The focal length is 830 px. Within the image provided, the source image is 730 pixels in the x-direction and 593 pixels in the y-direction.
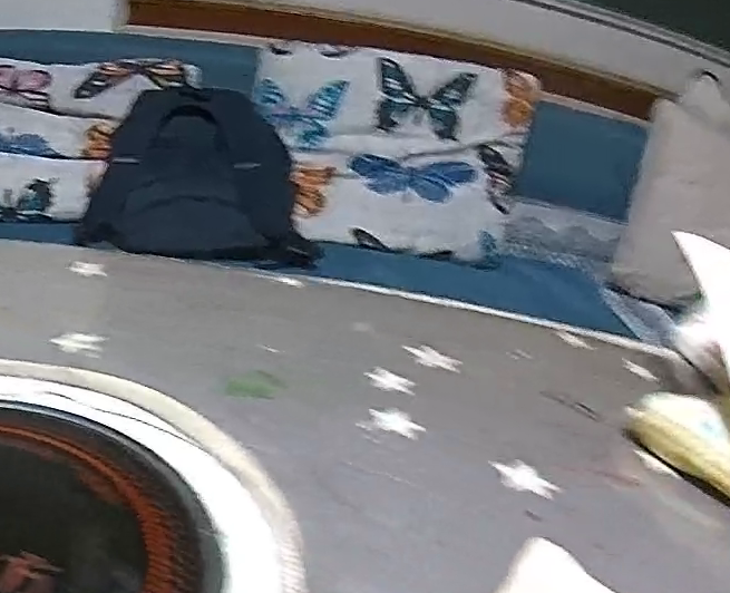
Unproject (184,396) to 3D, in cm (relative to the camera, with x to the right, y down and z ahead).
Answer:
(-8.7, 4.8, 39.3)

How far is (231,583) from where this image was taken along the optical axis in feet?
0.908

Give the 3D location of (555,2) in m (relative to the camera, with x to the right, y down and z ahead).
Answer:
(0.613, -0.938, 2.449)

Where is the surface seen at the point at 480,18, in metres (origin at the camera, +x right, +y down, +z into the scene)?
(0.371, -0.857, 2.422)

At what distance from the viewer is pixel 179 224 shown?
1.486 metres

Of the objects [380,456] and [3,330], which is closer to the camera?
[380,456]

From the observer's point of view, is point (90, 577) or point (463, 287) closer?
point (90, 577)

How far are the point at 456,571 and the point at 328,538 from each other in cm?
5.2

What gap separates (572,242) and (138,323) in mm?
1597

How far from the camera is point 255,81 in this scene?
1.764 metres

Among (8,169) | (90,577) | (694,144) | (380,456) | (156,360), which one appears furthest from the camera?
(694,144)

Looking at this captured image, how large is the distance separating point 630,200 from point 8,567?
6.133 feet

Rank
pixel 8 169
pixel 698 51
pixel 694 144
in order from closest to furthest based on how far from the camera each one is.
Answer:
pixel 8 169, pixel 694 144, pixel 698 51

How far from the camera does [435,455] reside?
0.387 m

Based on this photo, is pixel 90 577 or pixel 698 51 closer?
pixel 90 577

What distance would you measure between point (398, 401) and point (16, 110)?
5.033ft

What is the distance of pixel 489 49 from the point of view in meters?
2.248

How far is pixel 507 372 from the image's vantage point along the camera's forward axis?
0.495 metres

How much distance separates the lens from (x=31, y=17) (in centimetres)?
188.0

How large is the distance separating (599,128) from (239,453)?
1.732 meters

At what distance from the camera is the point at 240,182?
1539 mm

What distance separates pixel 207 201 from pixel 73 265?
0.994m

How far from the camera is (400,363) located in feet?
1.551
